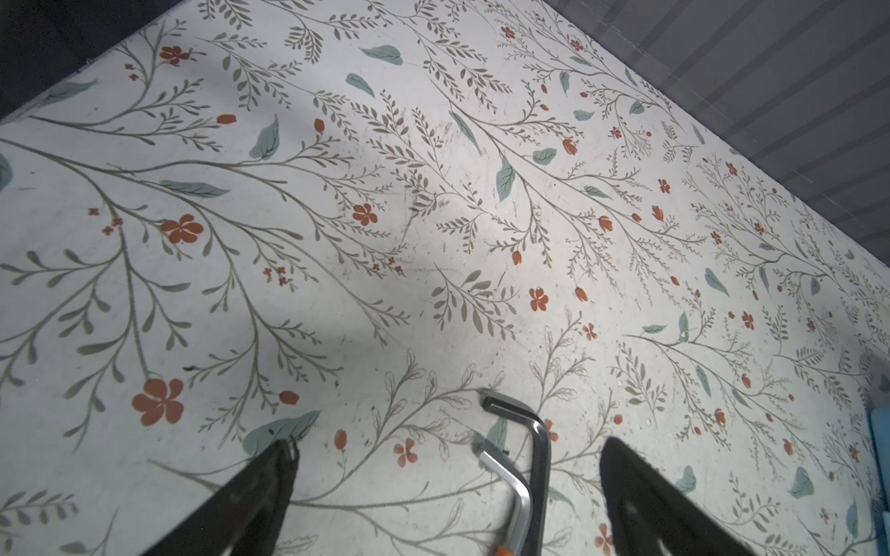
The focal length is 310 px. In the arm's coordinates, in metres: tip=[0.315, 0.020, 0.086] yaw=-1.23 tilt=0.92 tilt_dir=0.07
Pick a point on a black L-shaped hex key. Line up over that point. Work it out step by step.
Black L-shaped hex key: pixel (541, 447)
Spot straight below the gripper: (394, 444)
Error right in the image ≈ 0.087 m
Error up in the image ≈ -0.004 m
Image right, in the arm's axes = (cos(yaw), sin(yaw)) = (cos(-1.23), sin(-1.23)) = (0.334, -0.942)
Image up, in the arm's axes = (-sin(yaw), cos(yaw)) = (0.942, 0.334)
Move = error right · image right + error up · image up = 0.087 · (0.334, -0.942) + (-0.004) · (0.942, 0.334) = (0.025, -0.083) m
Goal = tip + move = (0.315, 0.020) + (0.025, -0.083) = (0.340, -0.063) m
Length of the move = √(0.025² + (-0.083)²) = 0.087 m
Lined up before the move (within 0.02 m)? 0.087 ≥ 0.02, so no
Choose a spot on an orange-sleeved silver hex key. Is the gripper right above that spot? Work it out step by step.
Orange-sleeved silver hex key: pixel (505, 476)
Spot straight below the gripper: (394, 444)
Error right in the image ≈ 0.059 m
Error up in the image ≈ -0.017 m
Image right, in the arm's axes = (cos(yaw), sin(yaw)) = (cos(-1.23), sin(-1.23)) = (0.334, -0.942)
Image up, in the arm's axes = (-sin(yaw), cos(yaw)) = (0.942, 0.334)
Move = error right · image right + error up · image up = 0.059 · (0.334, -0.942) + (-0.017) · (0.942, 0.334) = (0.004, -0.061) m
Goal = tip + move = (0.315, 0.020) + (0.004, -0.061) = (0.319, -0.041) m
Length of the move = √(0.004² + (-0.061)²) = 0.061 m
Lined up (within 0.02 m)? 0.061 ≥ 0.02, so no
